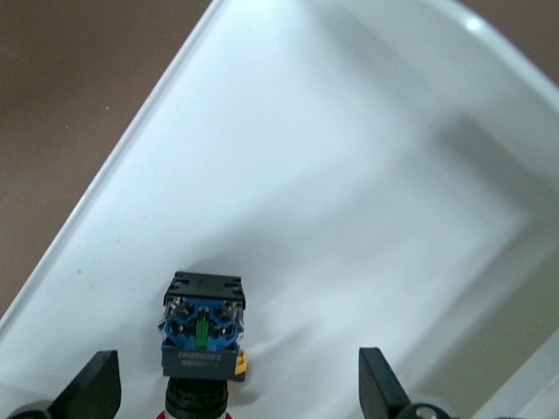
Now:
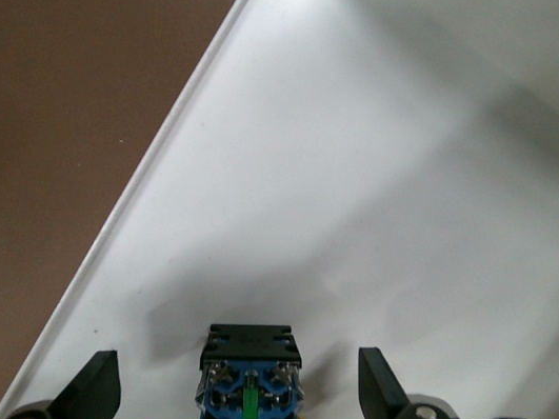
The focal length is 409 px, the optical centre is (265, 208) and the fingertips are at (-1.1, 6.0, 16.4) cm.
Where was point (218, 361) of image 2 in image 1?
[178, 298]
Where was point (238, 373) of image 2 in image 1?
[193, 308]
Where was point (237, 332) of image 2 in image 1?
[196, 278]
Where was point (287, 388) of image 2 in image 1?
[232, 323]
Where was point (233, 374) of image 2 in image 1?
[189, 308]
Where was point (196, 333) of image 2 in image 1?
[162, 276]
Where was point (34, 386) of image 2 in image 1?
[23, 317]
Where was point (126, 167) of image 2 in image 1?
[110, 134]
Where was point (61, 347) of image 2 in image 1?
[49, 283]
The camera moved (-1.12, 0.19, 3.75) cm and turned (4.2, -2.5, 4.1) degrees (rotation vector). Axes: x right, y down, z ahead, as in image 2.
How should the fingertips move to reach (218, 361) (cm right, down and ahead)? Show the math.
In image 1: (178, 298)
Lens distortion: small
With the camera's turn undone = (178, 298) rotated by (-4.2, 2.5, -4.1) degrees = (203, 335)
Parallax in y = 335 - 361 = -26 px
Pixels from centre = 335 - 208 = 127 px
Depth = (focal length * move down - pixels from centre * move ahead) / parallax = (409 * 0.19 - 127 * 3.75) / (-26) = (77.71 - 476.25) / (-26) = -398.54 / (-26) = 15.3 cm
Right of the camera = (x - centre x) * depth / focal length = (218 - 265) * 15.3 / 409 = -1.8 cm
Down from the camera = (y - centre y) * depth / focal length = (361 - 208) * 15.3 / 409 = 5.7 cm
Offset = (right, down, depth) - fingertips = (-1.8, 5.7, 15.3) - (-1.1, 6.0, 16.4) = (-0.7, -0.3, -1.1) cm
Would the fingertips close on that exact spot? yes
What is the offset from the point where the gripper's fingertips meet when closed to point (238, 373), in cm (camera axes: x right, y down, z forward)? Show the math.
In image 1: (193, 308)
Lens distortion: small
With the camera's turn undone = (193, 308) rotated by (-4.2, 2.5, -4.1) degrees = (218, 344)
Parallax in y = 344 - 373 = -29 px
Pixels from centre = 344 - 208 = 136 px
Depth = (focal length * move down - pixels from centre * move ahead) / parallax = (409 * 0.19 - 136 * 3.75) / (-29) = (77.71 - 510) / (-29) = -432.29 / (-29) = 14.9 cm
Right of the camera = (x - centre x) * depth / focal length = (238 - 265) * 14.9 / 409 = -1.0 cm
Down from the camera = (y - centre y) * depth / focal length = (373 - 208) * 14.9 / 409 = 6.0 cm
Offset = (right, down, depth) - fingertips = (-1.0, 6.0, 14.9) - (-1.1, 6.0, 16.4) = (0.1, 0.0, -1.5) cm
Would the fingertips close on that exact spot? yes
